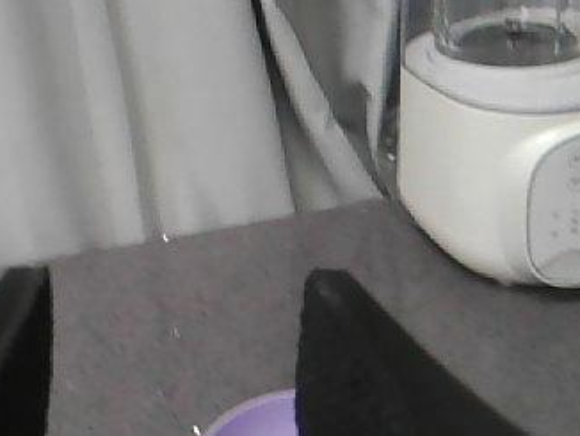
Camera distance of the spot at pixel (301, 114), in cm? 83.9 centimeters
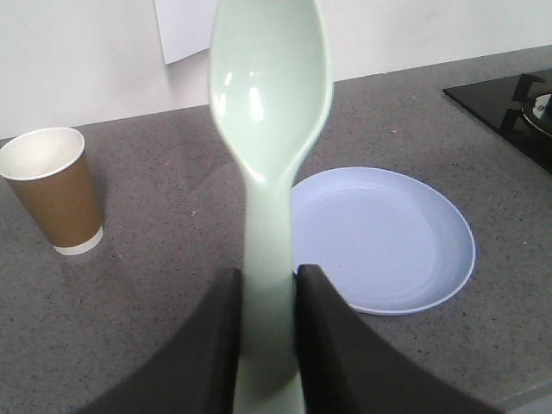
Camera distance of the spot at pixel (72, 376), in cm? 39.3 centimeters
